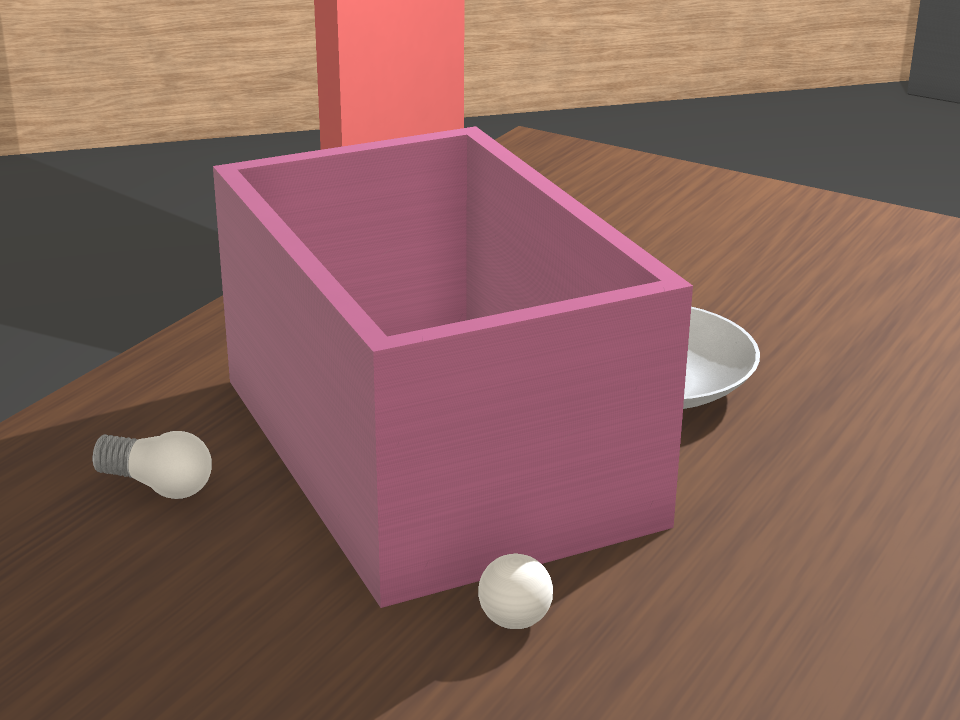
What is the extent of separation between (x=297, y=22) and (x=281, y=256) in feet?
9.033

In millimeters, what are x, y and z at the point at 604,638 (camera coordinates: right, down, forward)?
(71, 159, 878)

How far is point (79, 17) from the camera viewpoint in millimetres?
3450

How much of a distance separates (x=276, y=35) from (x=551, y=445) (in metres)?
2.850

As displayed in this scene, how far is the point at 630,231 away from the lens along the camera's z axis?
1.392m

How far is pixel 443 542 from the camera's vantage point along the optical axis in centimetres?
90.0

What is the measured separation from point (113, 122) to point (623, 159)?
2287 millimetres

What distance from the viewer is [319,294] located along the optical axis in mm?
890

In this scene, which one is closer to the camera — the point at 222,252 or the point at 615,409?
the point at 615,409

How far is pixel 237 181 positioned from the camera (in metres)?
1.035

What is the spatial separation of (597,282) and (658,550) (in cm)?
17.3

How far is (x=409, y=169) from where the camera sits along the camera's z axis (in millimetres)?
1111

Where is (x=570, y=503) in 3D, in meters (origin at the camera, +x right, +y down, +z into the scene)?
(0.055, 0.087, 0.929)

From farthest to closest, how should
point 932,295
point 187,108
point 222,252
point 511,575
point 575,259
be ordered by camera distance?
point 187,108
point 932,295
point 222,252
point 575,259
point 511,575

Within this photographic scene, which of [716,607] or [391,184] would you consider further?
[391,184]

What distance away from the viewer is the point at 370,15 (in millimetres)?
2291

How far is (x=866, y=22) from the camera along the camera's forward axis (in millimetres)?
3978

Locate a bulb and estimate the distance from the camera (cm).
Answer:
(157,461), 97.7 cm
